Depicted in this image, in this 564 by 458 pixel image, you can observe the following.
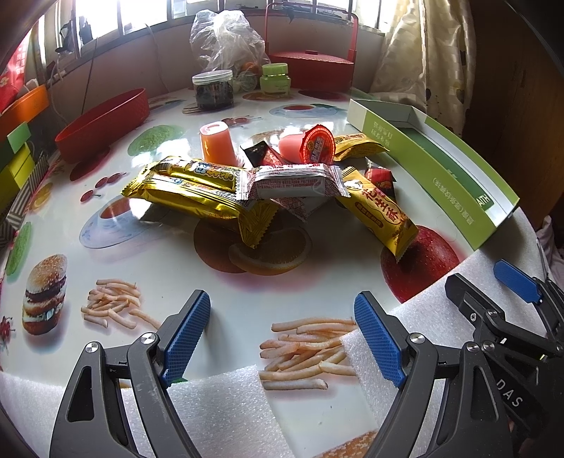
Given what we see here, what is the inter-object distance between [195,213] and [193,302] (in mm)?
70

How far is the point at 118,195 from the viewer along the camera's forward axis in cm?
17.4

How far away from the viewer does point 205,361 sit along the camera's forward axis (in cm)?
9.8

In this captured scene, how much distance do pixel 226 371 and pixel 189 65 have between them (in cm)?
64.4

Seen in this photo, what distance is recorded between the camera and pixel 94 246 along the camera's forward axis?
0.448 ft

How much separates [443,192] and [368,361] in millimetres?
172

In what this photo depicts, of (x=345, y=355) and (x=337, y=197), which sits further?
(x=337, y=197)

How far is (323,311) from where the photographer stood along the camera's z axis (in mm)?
119

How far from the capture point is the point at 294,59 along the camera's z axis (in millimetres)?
341

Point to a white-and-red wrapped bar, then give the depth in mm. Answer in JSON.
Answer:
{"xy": [293, 181], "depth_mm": 134}

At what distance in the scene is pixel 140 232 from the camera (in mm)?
147

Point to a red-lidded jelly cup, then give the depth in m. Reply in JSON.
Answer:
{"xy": [317, 144], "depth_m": 0.168}

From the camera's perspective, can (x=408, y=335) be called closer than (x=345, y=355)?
Yes

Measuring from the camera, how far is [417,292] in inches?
4.88

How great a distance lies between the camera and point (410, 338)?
68 mm

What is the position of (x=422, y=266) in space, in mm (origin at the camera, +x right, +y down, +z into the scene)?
(107, 23, 136)

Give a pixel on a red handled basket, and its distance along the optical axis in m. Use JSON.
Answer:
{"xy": [310, 67], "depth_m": 0.348}

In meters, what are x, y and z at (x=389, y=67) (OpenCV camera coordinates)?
(0.391, -0.603, 0.520)

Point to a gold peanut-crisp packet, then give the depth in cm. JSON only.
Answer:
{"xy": [381, 215], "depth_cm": 13.6}

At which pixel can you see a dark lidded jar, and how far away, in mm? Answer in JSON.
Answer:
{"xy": [213, 90], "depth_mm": 286}

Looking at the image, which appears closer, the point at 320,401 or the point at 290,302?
the point at 320,401

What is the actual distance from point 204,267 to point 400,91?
0.842 metres

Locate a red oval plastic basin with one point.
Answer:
(106, 123)
